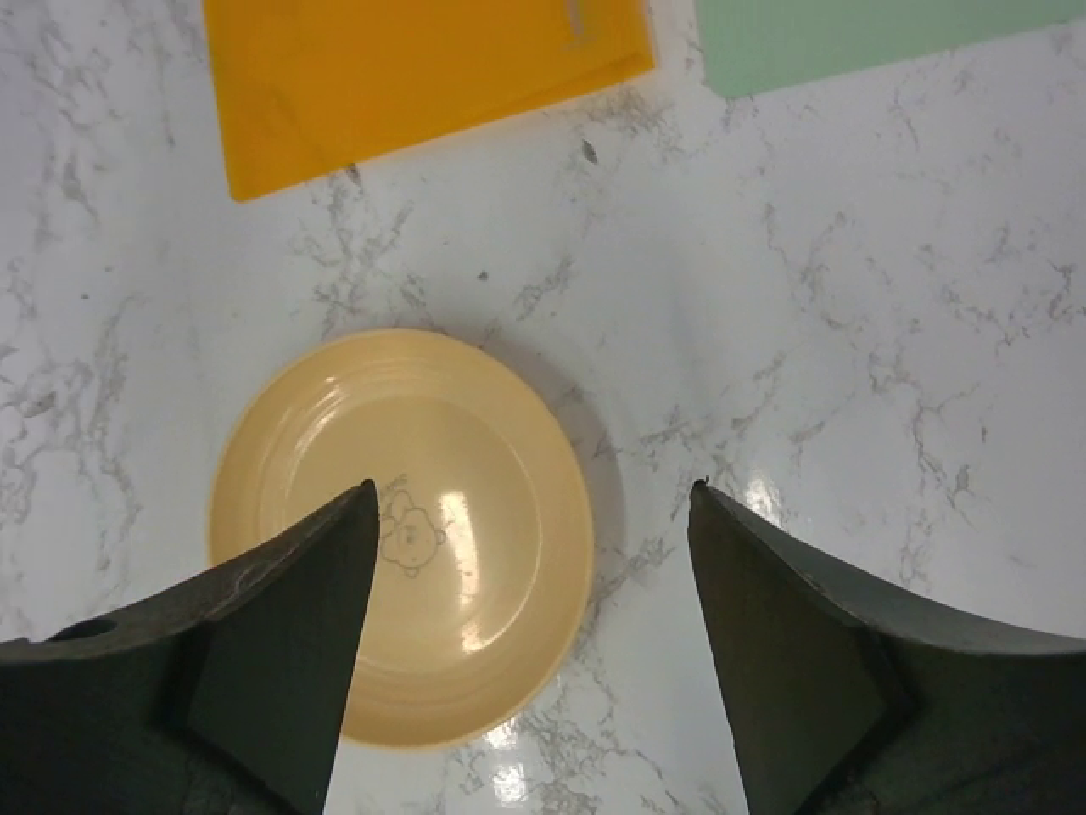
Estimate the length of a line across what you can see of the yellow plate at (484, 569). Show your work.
Actual size ≈ 19.2 cm
Edges: (289, 366), (537, 690)
Size in pixels = √((537 - 289)² + (690 - 366)²) = 408 px
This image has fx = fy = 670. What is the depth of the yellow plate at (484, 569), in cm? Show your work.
Depth = focal length × actual size / size in pixels = 670 × 19.2 / 408 = 31.5 cm
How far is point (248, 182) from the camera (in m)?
0.37
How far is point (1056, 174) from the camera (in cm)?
28.2
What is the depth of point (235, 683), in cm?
8.0
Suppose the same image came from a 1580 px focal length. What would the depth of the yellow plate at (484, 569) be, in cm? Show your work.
Depth = focal length × actual size / size in pixels = 1580 × 19.2 / 408 = 74.4 cm
